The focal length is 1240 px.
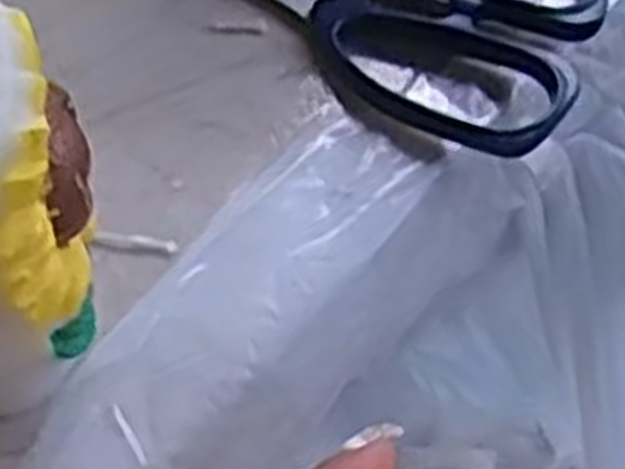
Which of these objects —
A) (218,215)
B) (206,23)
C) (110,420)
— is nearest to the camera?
(110,420)

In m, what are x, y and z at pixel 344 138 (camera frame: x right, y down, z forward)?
(0.009, -0.026, 0.337)

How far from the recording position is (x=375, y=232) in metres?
0.329

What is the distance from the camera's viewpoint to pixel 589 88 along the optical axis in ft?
1.234

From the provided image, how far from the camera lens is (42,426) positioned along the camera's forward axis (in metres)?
0.295

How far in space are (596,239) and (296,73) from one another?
4.80 inches

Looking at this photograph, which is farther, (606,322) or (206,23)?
(606,322)

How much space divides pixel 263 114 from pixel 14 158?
4.75 inches

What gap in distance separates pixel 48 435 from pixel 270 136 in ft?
0.332

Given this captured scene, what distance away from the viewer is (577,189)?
0.389m

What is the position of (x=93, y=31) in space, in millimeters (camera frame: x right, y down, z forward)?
(-63, -58, 357)

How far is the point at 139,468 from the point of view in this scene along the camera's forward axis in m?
0.293

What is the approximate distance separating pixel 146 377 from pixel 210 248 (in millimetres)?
39

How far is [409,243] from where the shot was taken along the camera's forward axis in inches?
13.41

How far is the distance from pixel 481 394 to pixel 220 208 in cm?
29.3

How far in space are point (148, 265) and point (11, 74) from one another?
0.091 m

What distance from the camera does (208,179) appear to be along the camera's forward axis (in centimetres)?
33.3

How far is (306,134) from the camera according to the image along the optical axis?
338 mm

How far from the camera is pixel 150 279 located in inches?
12.45

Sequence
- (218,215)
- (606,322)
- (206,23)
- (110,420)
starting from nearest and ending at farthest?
(110,420), (218,215), (206,23), (606,322)

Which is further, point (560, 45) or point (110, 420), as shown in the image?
point (560, 45)

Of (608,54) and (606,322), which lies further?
(606,322)

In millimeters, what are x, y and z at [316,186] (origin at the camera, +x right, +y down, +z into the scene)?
(1, -13, 330)
